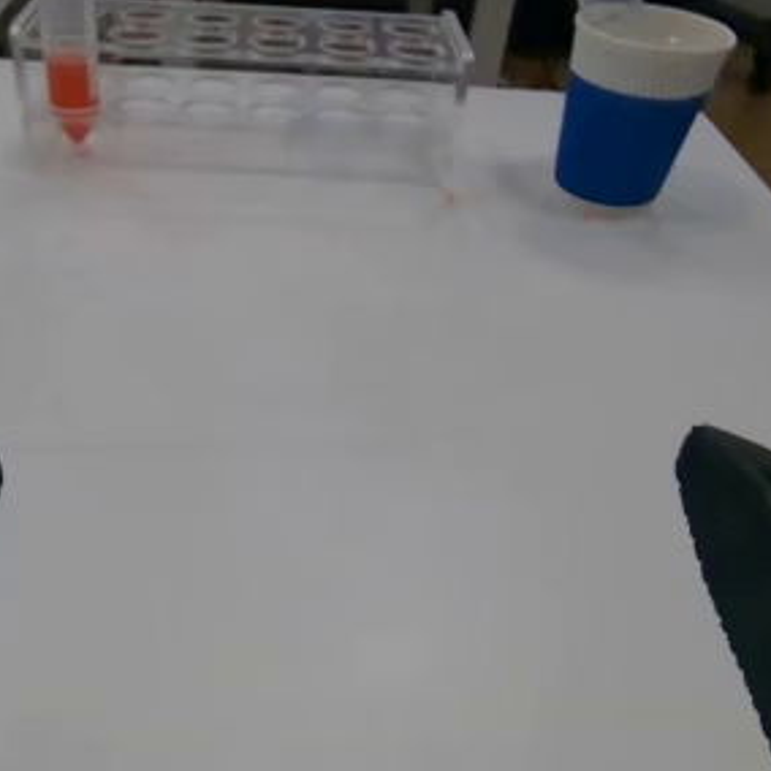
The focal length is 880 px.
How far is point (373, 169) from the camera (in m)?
0.504
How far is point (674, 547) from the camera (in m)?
0.310
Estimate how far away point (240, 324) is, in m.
0.396
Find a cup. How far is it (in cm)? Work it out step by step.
Pixel: (650, 47)
Edge pixels: (565, 96), (697, 115)
Span in the image = √((697 − 565)² + (115 − 96)²) = 133 px
Real span ≈ 6.6 cm
Distance = focal length × real span / span in the image = 880 × 6.6 / 133 = 43.7 cm
